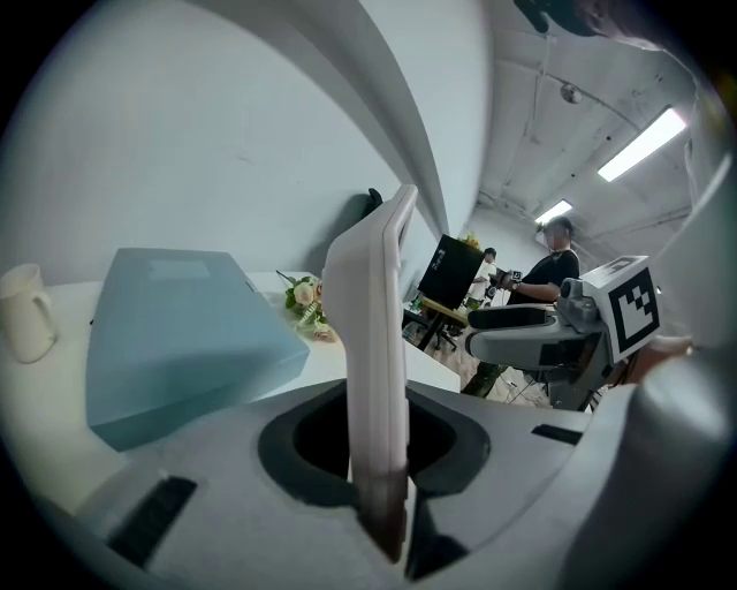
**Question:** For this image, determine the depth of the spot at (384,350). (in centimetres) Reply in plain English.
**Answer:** Measured from the camera, the spot at (384,350) is 7.4 centimetres away.

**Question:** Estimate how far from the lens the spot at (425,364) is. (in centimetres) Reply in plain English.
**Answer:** In camera coordinates, the spot at (425,364) has a depth of 40.8 centimetres.

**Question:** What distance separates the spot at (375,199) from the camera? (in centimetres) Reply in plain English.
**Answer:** The depth of the spot at (375,199) is 66.5 centimetres.

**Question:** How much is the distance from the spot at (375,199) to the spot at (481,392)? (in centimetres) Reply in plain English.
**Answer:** The vector from the spot at (375,199) to the spot at (481,392) has a length of 139.7 centimetres.

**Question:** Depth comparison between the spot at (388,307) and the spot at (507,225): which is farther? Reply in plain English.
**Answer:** When the spot at (388,307) and the spot at (507,225) are compared by camera distance, the farther is the spot at (507,225).

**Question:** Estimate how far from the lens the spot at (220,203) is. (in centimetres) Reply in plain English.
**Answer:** The camera sees the spot at (220,203) at a depth of 31.4 centimetres.

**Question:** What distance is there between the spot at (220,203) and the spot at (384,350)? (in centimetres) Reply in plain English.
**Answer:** The estimated distance from the spot at (384,350) to the spot at (220,203) is 49.4 centimetres.

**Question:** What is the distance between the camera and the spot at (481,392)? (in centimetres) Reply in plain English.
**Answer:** Seen from the camera, the spot at (481,392) lies at a depth of 101.5 centimetres.

